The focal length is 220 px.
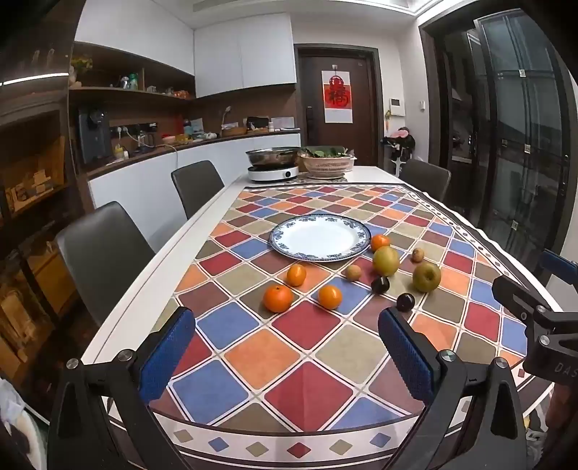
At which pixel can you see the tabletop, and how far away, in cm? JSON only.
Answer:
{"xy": [188, 239], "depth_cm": 53.2}

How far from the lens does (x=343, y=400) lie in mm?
180

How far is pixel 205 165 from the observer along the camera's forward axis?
3.609ft

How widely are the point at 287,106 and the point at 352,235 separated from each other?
214.4 centimetres

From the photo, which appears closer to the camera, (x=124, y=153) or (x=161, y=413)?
(x=161, y=413)

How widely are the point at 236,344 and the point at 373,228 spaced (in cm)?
41.1

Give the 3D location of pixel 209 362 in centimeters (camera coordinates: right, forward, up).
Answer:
(-9.3, 23.0, -13.9)

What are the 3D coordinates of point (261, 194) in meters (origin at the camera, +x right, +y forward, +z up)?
(-0.097, 0.834, 0.198)

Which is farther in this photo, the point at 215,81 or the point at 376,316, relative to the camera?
the point at 215,81

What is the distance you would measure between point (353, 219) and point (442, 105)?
194.4 centimetres

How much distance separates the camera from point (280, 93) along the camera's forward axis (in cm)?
196.6

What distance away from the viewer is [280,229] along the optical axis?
0.514m

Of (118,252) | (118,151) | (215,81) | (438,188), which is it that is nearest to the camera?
(118,252)

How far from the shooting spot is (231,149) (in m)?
2.014

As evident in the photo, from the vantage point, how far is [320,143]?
2403 mm

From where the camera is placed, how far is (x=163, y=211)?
1231 millimetres

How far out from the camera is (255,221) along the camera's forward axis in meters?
0.595

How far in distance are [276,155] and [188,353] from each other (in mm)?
873
